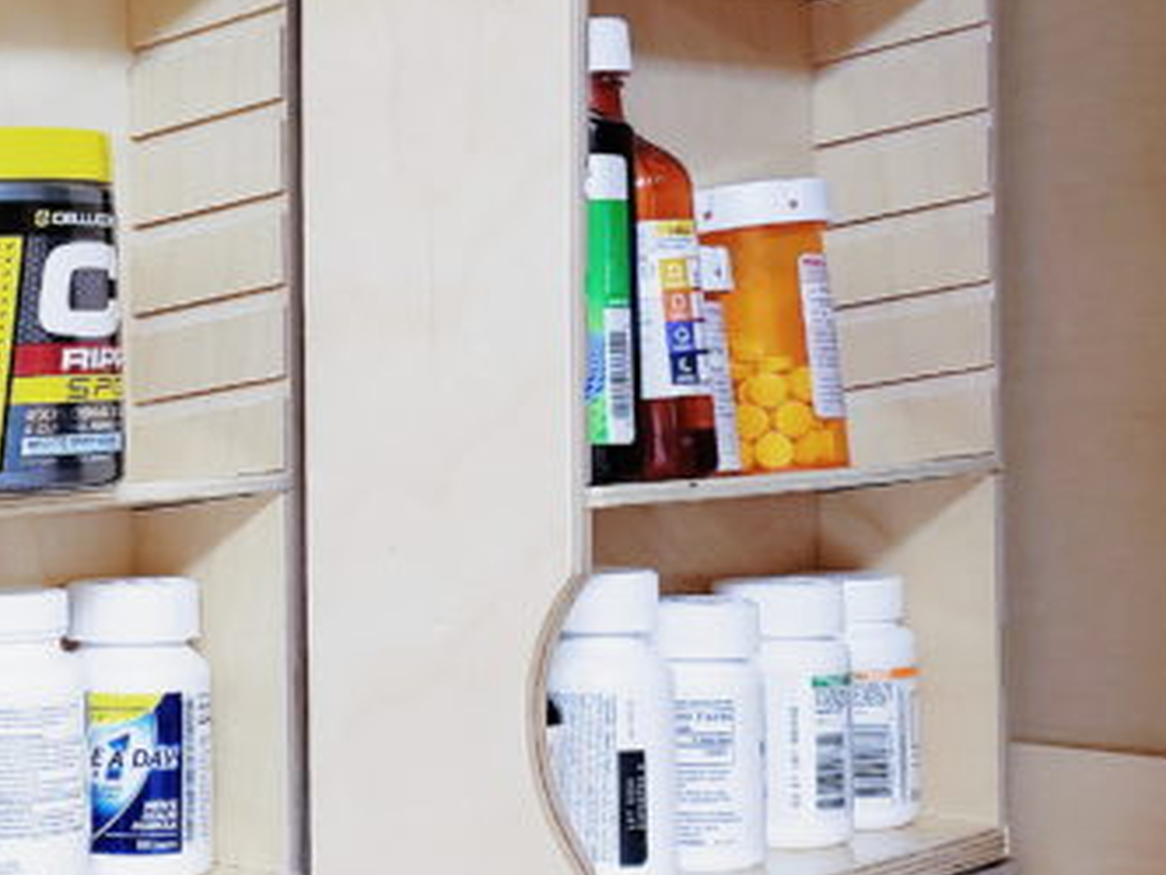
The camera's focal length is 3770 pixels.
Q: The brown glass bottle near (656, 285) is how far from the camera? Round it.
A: The brown glass bottle near (656, 285) has a depth from the camera of 43 inches.
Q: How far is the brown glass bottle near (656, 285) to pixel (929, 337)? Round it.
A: The distance from the brown glass bottle near (656, 285) to pixel (929, 337) is 6 inches.
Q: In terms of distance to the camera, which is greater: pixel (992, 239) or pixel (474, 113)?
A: Looking at pixel (992, 239) and pixel (474, 113), the one further back is pixel (992, 239).
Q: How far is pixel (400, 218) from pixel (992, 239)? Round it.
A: The estimated distance from pixel (992, 239) to pixel (400, 218) is 11 inches.
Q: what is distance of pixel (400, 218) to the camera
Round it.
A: The range from the camera to pixel (400, 218) is 40 inches.
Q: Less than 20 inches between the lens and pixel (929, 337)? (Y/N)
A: N
